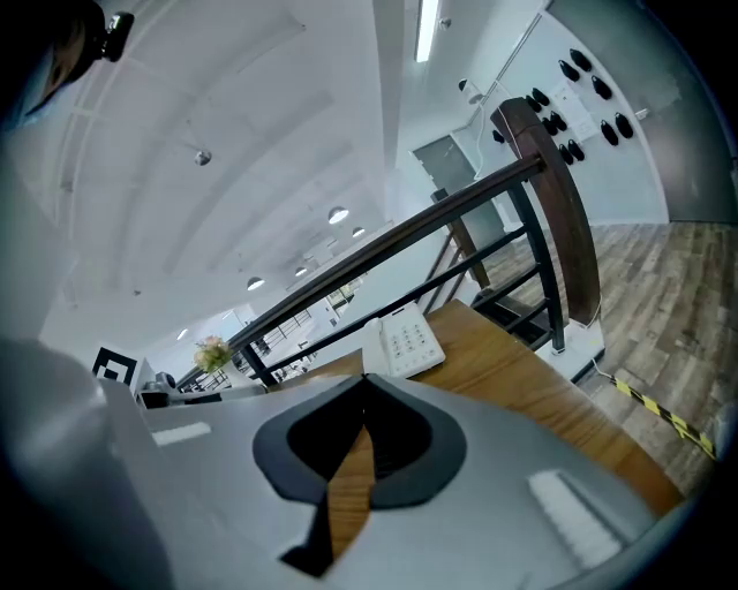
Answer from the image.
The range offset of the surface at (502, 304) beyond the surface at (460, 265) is 804 millimetres.
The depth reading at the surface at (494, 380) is 211 millimetres.
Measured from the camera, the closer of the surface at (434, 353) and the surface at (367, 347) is the surface at (434, 353).
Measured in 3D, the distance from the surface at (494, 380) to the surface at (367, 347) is 263 millimetres.
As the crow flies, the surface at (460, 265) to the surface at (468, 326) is 321 millimetres.
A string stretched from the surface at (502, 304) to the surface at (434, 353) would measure 1597 millimetres.
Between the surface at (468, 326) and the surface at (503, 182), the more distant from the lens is the surface at (503, 182).
